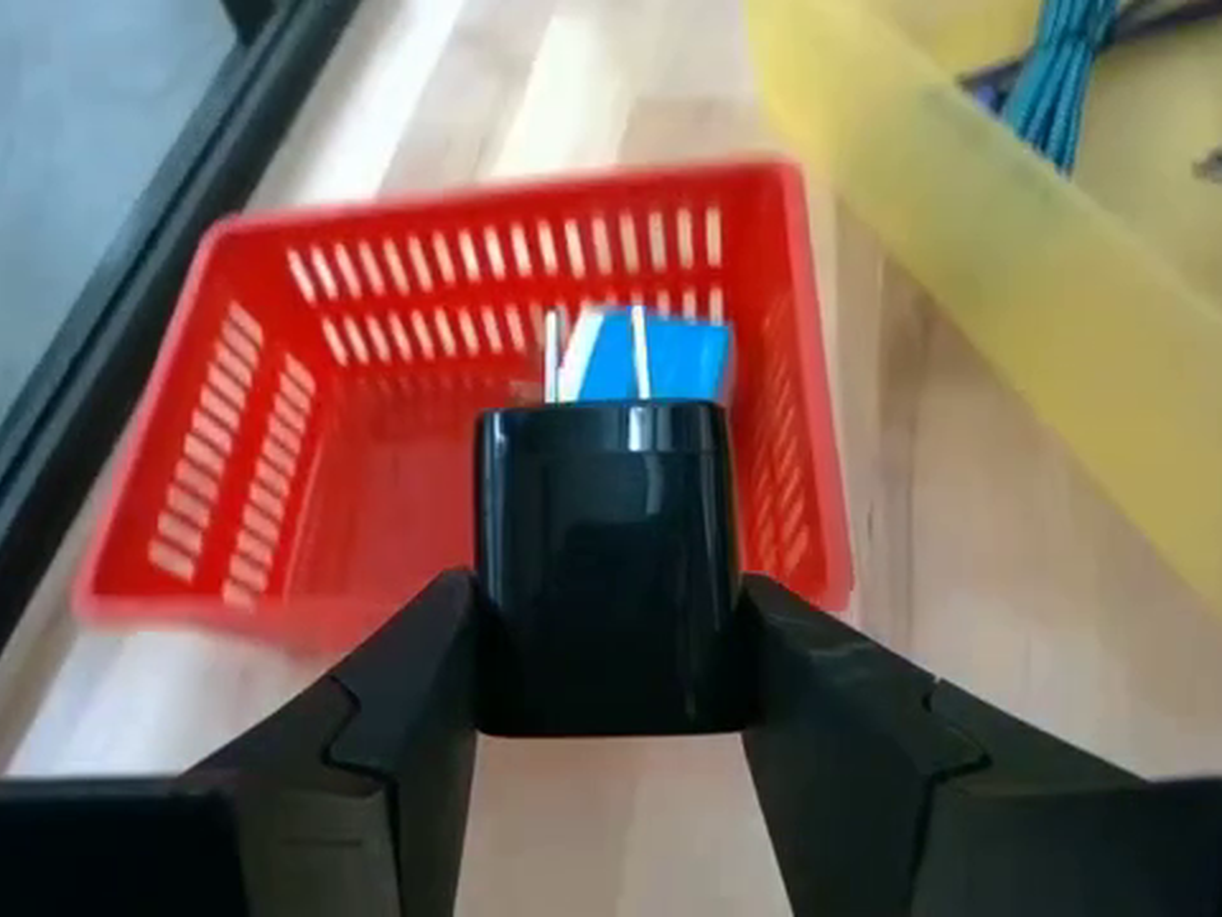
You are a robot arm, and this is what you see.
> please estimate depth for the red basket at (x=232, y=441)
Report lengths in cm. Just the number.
22.1
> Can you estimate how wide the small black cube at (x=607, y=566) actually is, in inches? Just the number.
1.1
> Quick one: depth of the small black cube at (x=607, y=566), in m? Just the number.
0.090
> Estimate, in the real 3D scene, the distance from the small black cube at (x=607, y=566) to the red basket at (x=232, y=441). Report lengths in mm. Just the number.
159
